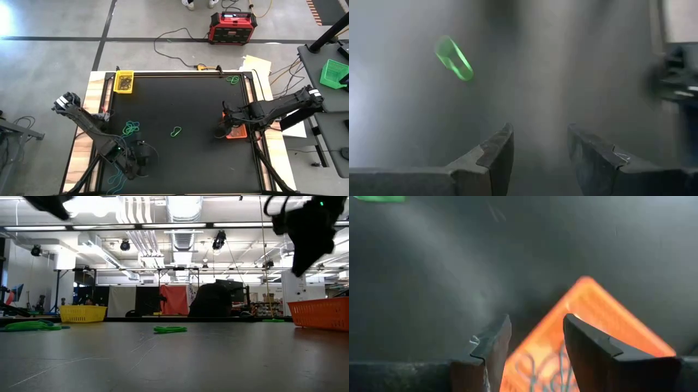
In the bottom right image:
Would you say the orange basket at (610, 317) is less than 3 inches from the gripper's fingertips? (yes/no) no
